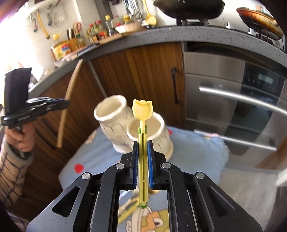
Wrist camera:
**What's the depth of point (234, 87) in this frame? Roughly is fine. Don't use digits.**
two hundred fifty-nine millimetres

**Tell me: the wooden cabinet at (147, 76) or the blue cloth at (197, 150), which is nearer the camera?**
the blue cloth

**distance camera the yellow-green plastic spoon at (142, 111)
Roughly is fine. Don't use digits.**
one hundred thirty millimetres

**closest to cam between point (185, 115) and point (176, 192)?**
point (176, 192)

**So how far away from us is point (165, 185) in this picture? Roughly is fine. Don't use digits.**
sixty-six millimetres

